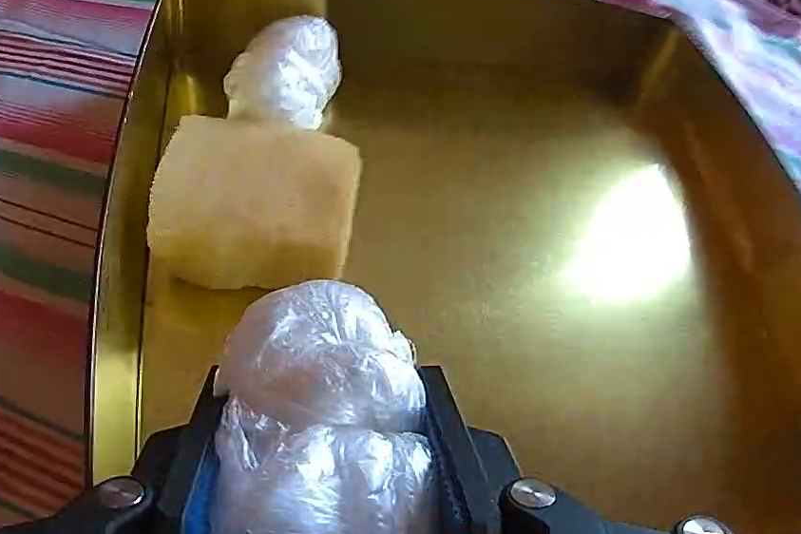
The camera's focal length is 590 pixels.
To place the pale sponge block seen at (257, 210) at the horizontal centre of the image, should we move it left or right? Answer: Right.
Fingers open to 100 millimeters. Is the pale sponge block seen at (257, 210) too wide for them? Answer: No.
